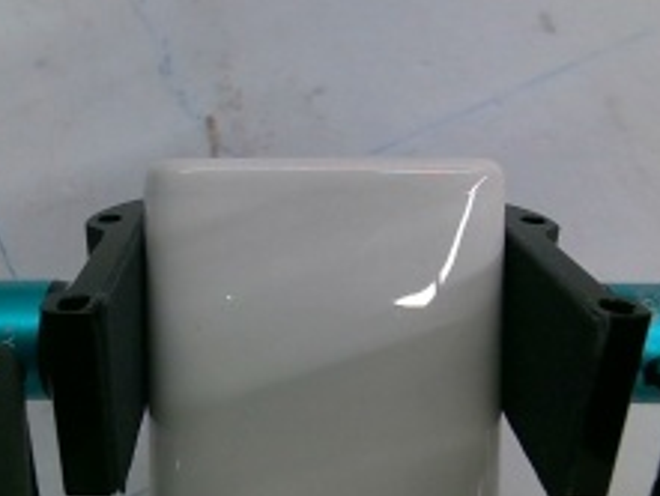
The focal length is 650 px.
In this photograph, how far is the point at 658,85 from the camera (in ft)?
0.551

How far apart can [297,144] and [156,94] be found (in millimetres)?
36

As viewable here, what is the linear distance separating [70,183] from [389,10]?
0.088 meters

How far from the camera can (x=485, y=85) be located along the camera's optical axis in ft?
0.533

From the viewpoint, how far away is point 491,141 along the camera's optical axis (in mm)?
162

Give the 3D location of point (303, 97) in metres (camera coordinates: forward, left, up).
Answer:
(0.157, 0.007, 0.036)

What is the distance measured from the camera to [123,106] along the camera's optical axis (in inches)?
5.94

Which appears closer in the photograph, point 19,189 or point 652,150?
point 19,189

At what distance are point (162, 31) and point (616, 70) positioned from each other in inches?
4.39

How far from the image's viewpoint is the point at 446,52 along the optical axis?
0.531 feet

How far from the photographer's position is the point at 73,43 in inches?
5.92

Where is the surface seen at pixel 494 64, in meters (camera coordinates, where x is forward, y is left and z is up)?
(0.163, -0.040, 0.045)

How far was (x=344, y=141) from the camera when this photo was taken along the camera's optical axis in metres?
0.157

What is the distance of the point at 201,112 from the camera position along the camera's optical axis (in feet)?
0.503

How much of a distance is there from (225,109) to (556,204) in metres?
0.083

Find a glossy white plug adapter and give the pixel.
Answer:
(321, 318)
